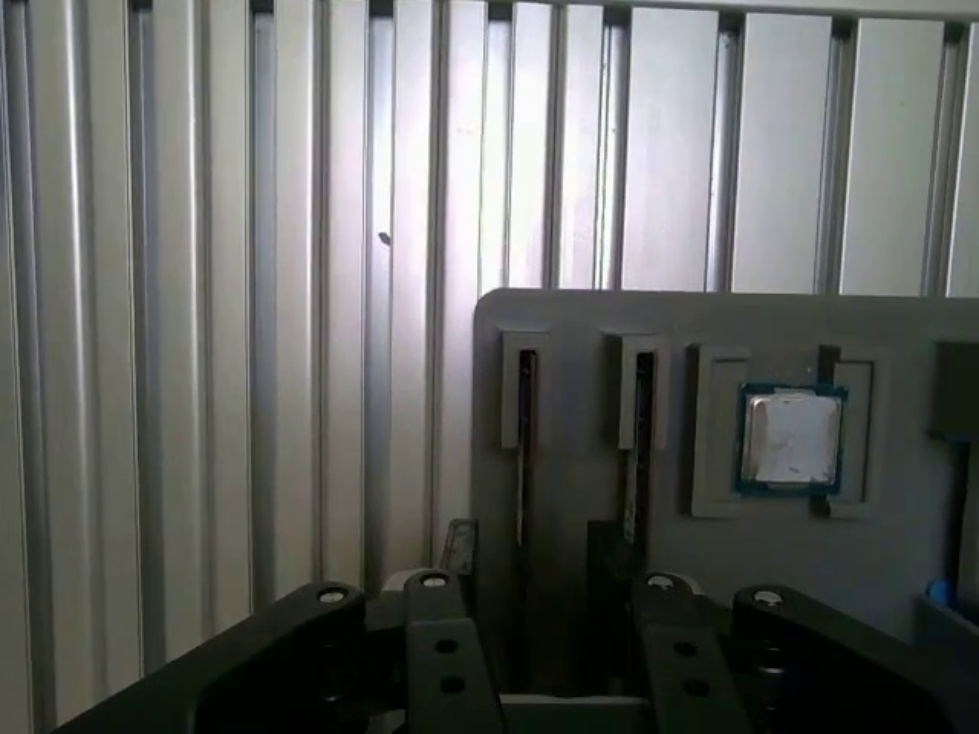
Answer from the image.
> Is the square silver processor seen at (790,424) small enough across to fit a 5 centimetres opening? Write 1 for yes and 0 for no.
1
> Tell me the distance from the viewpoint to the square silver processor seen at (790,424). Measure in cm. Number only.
19.7
